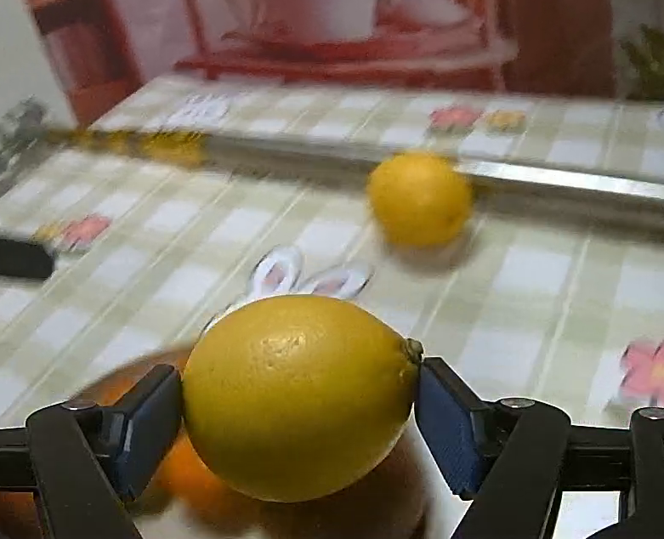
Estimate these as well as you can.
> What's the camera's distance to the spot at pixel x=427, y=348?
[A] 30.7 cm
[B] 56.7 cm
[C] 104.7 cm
[A]
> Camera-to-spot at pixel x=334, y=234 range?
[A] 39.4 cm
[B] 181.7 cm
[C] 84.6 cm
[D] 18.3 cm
[A]
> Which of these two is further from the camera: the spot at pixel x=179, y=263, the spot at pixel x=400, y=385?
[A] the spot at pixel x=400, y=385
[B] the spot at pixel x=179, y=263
[B]
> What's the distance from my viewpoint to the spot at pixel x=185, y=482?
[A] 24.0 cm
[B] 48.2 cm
[A]
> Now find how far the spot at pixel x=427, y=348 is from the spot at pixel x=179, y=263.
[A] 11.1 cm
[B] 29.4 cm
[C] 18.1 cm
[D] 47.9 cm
[C]
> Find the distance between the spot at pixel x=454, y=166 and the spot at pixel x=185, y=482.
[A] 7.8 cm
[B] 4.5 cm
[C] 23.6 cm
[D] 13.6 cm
[C]
